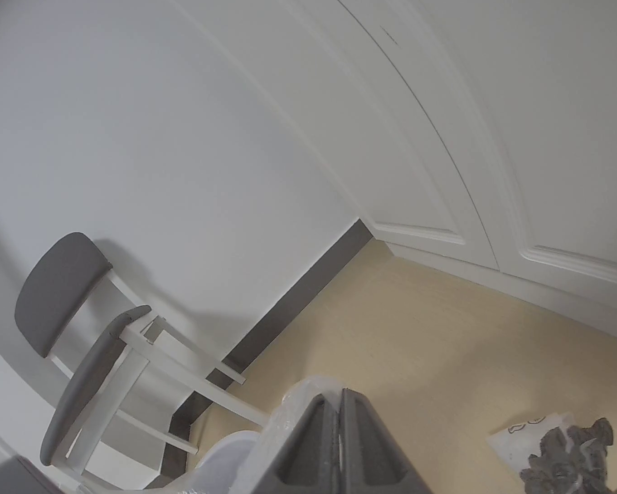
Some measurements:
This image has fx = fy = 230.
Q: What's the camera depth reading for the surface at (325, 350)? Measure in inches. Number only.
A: 23.6
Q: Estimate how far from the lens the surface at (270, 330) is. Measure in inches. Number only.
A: 33.3
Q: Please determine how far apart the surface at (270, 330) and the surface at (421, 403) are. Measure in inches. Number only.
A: 25.0
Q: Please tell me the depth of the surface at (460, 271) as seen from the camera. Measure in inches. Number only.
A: 16.8
